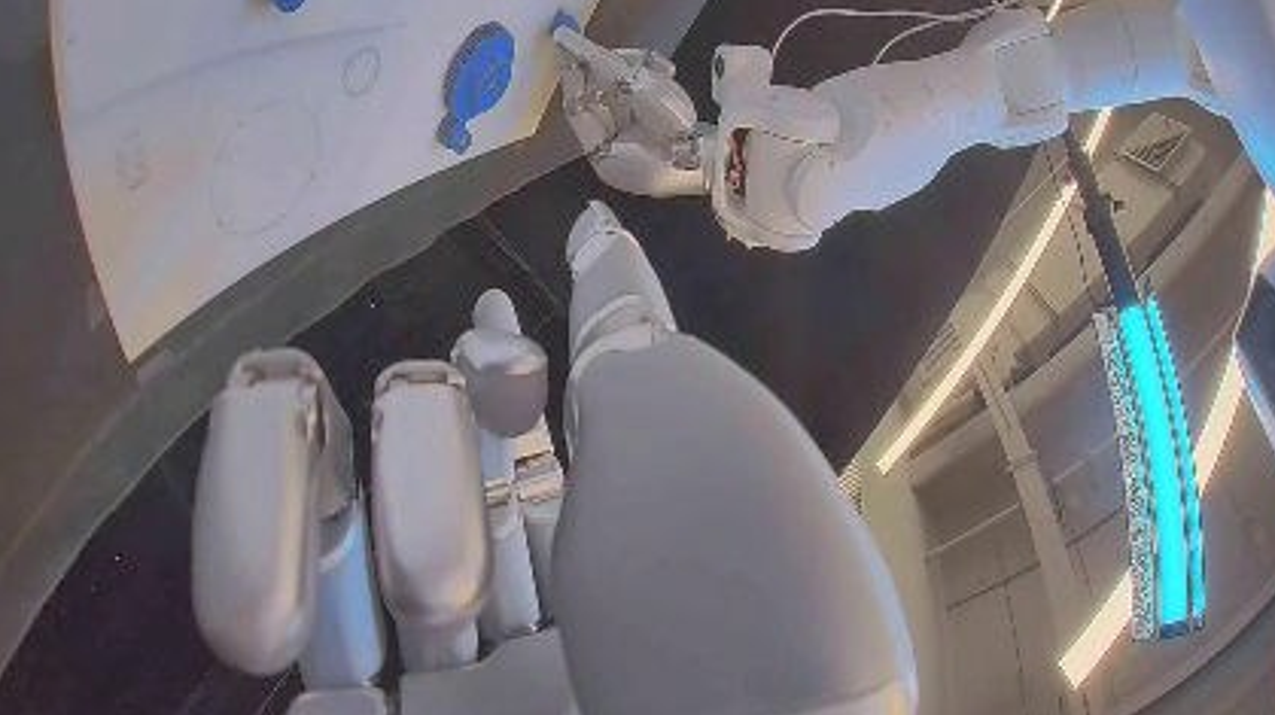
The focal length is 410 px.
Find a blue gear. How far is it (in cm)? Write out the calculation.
Location: (476, 77)
Endpoints: (439, 134), (506, 33)
Size in the image = √((506 - 439)² + (134 - 33)²) = 121 px
Actual size ≈ 7.4 cm
Distance = focal length × actual size / size in the image = 410 × 7.4 / 121 = 25.1 cm
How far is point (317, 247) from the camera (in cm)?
22.4
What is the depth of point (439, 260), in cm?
74.7
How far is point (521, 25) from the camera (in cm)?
25.9
